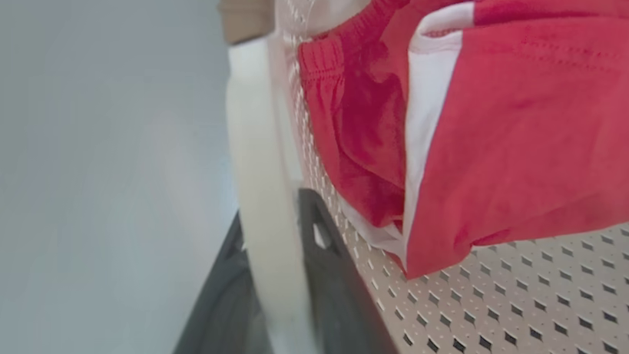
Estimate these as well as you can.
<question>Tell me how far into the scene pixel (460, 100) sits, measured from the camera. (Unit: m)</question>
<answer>0.138 metres</answer>
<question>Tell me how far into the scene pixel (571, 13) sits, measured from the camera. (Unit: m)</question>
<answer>0.134 metres</answer>
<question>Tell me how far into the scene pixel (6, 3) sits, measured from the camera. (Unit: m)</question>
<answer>0.343 metres</answer>
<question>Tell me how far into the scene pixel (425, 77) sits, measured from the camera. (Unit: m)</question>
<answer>0.136 metres</answer>
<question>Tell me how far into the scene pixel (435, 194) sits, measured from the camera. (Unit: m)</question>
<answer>0.154 metres</answer>
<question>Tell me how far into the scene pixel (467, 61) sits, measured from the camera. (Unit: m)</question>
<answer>0.132 metres</answer>
